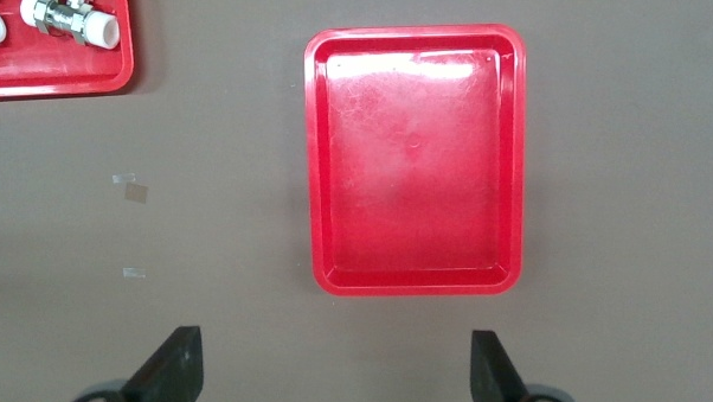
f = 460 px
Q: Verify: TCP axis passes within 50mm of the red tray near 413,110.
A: nope
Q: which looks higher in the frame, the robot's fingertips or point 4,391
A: the robot's fingertips
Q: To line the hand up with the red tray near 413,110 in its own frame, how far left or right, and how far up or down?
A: 69mm right and 89mm up
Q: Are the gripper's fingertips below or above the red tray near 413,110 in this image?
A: below
